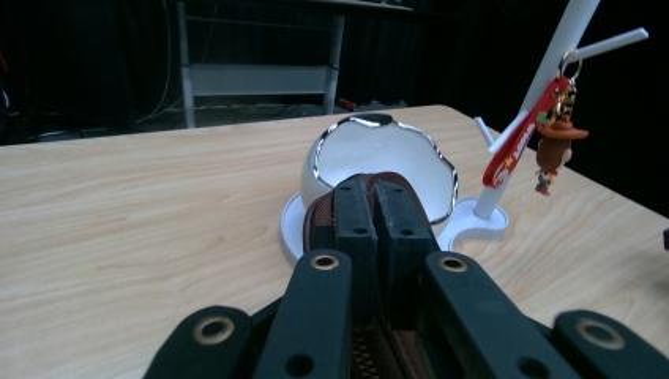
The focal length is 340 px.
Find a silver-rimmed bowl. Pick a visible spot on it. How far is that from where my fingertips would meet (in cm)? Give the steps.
Where the fingertips would meet: pixel (363, 212), depth ≈ 11.4 cm
Silver-rimmed bowl: pixel (379, 149), depth ≈ 32.8 cm
Ahead = object depth - fingertip depth = 32.8 - 11.4 = 21.4 cm
Right of the fingertips ≈ 3.3 cm
Down from the fingertips ≈ -4.6 cm
Straight-line distance = √(ahead² + right² + down²) = √(21.4² + 3.3² + (-4.6)²) = 22.1 cm
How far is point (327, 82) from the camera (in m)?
1.87
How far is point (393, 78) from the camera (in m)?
2.36
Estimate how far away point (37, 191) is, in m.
0.34
